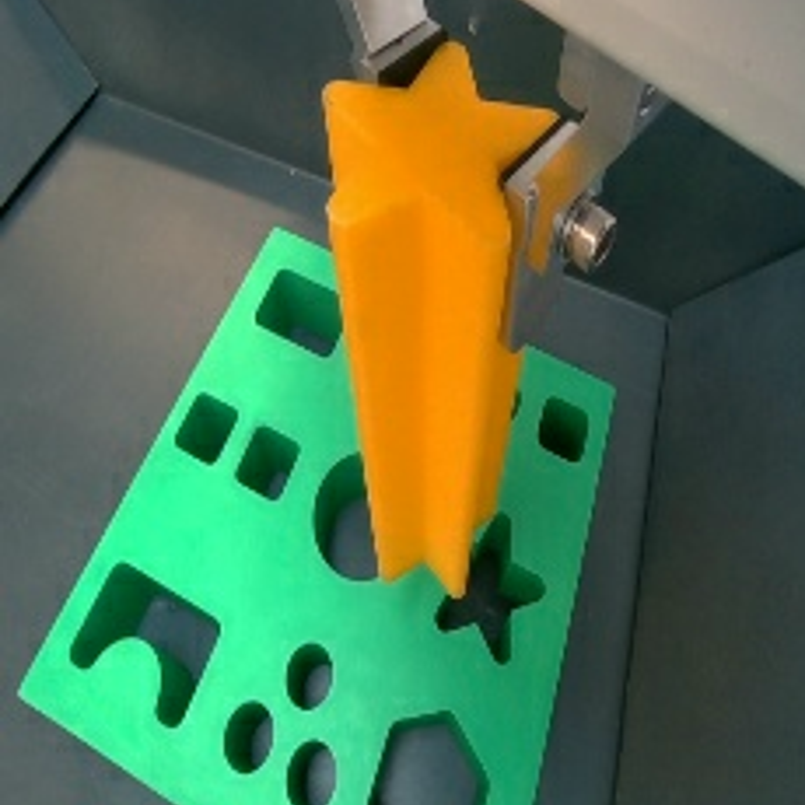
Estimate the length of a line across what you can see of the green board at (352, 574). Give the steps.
Real size ≈ 22.8 cm
Edges: (143, 470), (559, 678)
Size in the image = sqrt((559 - 143)^2 + (678 - 470)^2) = 465 px
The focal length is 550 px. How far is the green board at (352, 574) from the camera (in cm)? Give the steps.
Distance from the camera = focal length * real size / size in the image = 550 * 22.8 / 465 = 27.0 cm
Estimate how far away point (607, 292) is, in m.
0.41
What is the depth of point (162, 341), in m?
0.38
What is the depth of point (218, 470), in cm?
29.1
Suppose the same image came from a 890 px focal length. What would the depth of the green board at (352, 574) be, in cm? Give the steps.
Distance from the camera = focal length * real size / size in the image = 890 * 22.8 / 465 = 43.6 cm
